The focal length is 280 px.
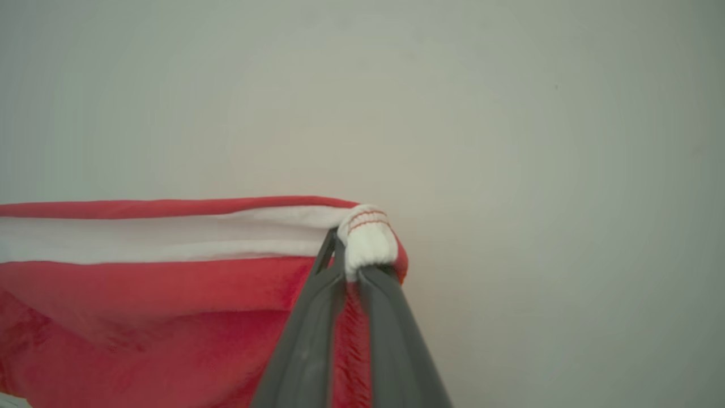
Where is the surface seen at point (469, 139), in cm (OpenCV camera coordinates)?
(7.8, -6.2, 20.1)

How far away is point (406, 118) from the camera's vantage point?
8.11 inches

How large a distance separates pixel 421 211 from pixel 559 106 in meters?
0.119

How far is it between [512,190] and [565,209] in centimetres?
4.1

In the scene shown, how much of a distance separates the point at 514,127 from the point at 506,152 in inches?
0.72

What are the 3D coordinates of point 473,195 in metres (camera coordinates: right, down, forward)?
(0.082, -0.022, 0.205)

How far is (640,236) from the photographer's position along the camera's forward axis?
7.49 inches

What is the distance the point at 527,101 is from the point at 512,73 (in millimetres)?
22

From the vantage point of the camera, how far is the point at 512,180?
0.200 metres

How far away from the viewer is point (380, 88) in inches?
8.16

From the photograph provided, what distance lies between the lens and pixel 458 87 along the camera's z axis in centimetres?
19.8

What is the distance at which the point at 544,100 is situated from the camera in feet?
0.618

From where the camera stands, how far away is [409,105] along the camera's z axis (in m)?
0.205

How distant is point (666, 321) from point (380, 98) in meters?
0.275

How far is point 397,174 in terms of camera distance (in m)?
0.211

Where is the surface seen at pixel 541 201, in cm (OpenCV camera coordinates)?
(13.0, -1.7, 19.9)

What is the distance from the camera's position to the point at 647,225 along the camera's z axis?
0.188m

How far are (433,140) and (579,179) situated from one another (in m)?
0.107
